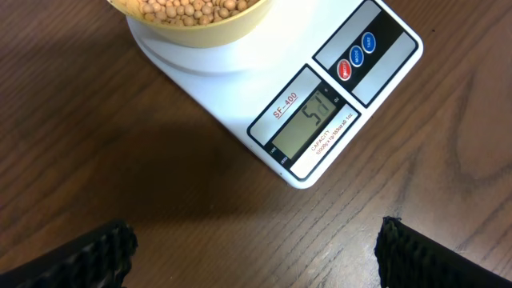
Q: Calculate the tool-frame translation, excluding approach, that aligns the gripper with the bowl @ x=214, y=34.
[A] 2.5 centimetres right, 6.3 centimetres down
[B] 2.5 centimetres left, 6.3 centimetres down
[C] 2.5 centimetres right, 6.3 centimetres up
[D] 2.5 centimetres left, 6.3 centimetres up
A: [D]
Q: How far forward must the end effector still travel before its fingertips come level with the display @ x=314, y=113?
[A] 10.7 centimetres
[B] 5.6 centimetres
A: [A]
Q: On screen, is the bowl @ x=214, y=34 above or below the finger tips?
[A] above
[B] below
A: [A]
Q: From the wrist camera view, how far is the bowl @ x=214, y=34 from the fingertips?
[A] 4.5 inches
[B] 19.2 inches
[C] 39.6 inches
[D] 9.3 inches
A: [A]
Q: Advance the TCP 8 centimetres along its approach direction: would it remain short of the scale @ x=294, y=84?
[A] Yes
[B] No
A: [A]
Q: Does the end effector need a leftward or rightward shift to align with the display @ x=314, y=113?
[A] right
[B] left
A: [A]
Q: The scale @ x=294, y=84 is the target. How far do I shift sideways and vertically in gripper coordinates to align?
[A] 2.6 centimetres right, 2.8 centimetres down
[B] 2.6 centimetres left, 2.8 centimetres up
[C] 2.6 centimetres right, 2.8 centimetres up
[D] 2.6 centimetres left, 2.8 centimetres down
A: [C]
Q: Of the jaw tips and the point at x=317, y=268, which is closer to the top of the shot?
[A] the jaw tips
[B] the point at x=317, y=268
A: [A]
